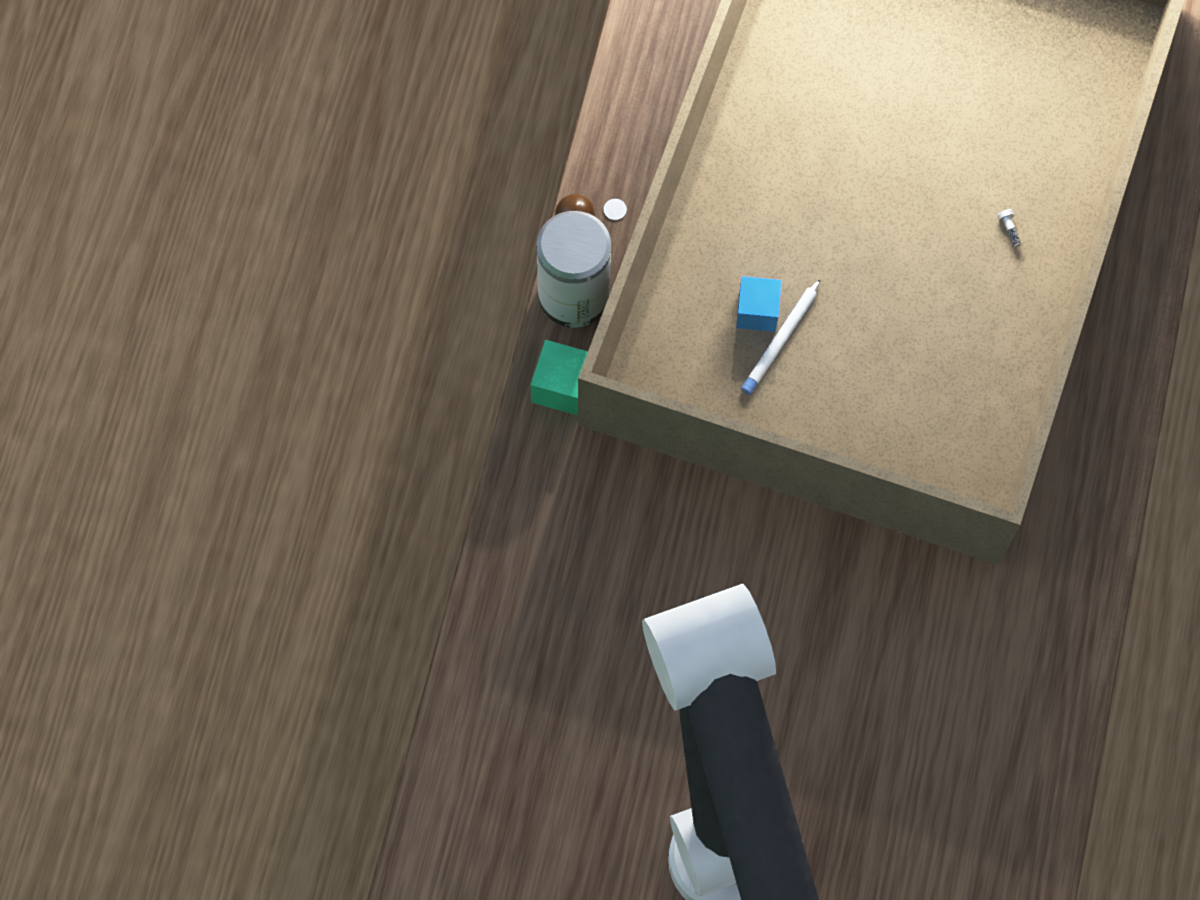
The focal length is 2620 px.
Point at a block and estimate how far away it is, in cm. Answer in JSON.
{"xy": [758, 304], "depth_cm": 238.9}
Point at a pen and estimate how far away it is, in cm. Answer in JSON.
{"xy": [780, 339], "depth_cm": 240.6}
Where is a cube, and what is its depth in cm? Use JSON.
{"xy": [558, 377], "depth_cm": 235.7}
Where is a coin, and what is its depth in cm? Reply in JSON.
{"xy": [615, 209], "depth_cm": 246.0}
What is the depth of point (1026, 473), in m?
2.252
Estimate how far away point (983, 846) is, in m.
2.267
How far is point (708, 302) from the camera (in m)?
2.429
